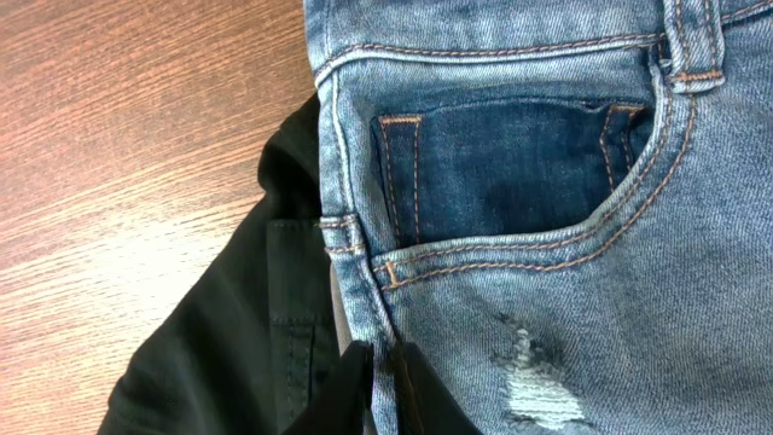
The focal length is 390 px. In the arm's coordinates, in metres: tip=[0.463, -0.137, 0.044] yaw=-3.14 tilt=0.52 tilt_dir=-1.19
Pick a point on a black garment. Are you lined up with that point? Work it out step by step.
Black garment: at (232, 366)
Where the gripper would land: (388, 351)
Offset right in the picture ~ -0.070 m
Offset up in the picture ~ -0.022 m
Picture right, in the arm's axes = (cos(yaw), sin(yaw)) = (cos(-3.14), sin(-3.14)) = (-1.000, -0.002)
Picture up, in the arm's axes = (-sin(yaw), cos(yaw)) = (0.002, -1.000)
Move = offset right * picture right + offset up * picture up = -0.070 * (-1.000, -0.002) + (-0.022) * (0.002, -1.000) = (0.070, 0.022) m
New position = tip + move = (0.463, -0.137) + (0.070, 0.022) = (0.533, -0.115) m
Distance to move = sqrt(0.070**2 + 0.022**2) = 0.073 m
Lined up (within 0.02 m)? 0.073 >= 0.02, so no
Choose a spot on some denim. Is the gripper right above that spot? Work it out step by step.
Denim: at (546, 128)
Where the gripper would land: (388, 351)
Offset right in the picture ~ 0.042 m
Offset up in the picture ~ 0.061 m
Picture right, in the arm's axes = (cos(yaw), sin(yaw)) = (cos(-3.14), sin(-3.14)) = (-1.000, -0.002)
Picture up, in the arm's axes = (-sin(yaw), cos(yaw)) = (0.002, -1.000)
Move = offset right * picture right + offset up * picture up = 0.042 * (-1.000, -0.002) + 0.061 * (0.002, -1.000) = (-0.042, -0.061) m
New position = tip + move = (0.463, -0.137) + (-0.042, -0.061) = (0.421, -0.198) m
Distance to move = sqrt((-0.042)**2 + (-0.061)**2) = 0.074 m
Lined up (within 0.02 m)? 0.074 >= 0.02, so no
